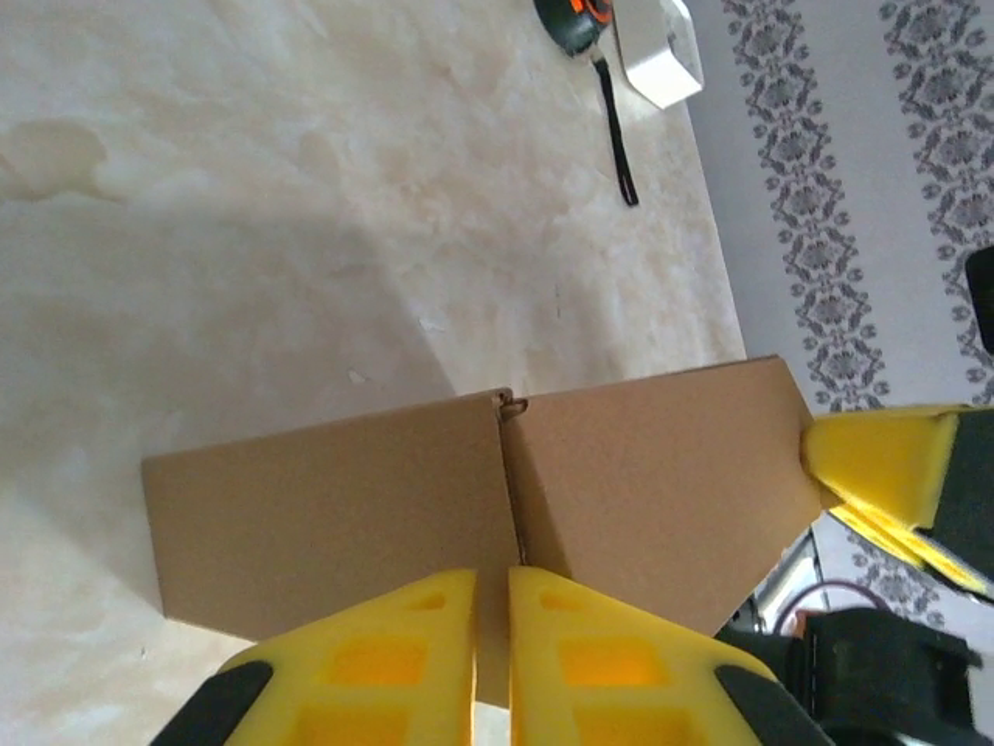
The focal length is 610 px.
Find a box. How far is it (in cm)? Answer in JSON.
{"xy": [660, 490], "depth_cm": 11.7}
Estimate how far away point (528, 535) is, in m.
0.093
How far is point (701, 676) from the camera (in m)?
0.062
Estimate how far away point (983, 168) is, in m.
0.545
